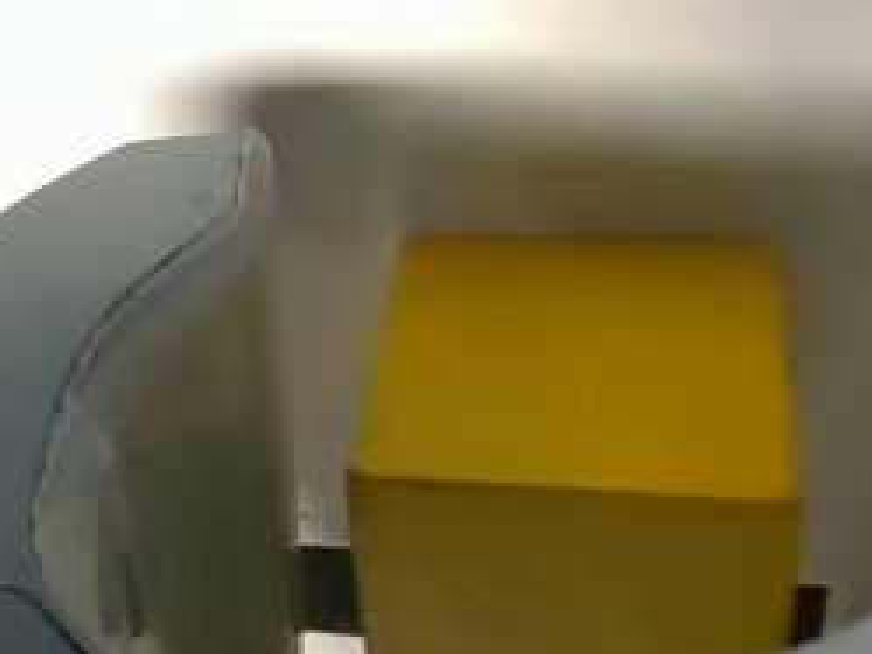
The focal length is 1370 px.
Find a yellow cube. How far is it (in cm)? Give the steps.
Position in the image: (572, 463)
Edge pixels: (351, 463), (796, 463)
Apparent span = 796 - 351 = 445 px
Real span ~ 3.9 cm
Depth = focal length * real span / apparent span = 1370 * 3.9 / 445 = 12.0 cm
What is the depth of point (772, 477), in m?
0.118
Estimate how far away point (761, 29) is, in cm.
13.3
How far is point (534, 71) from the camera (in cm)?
14.1
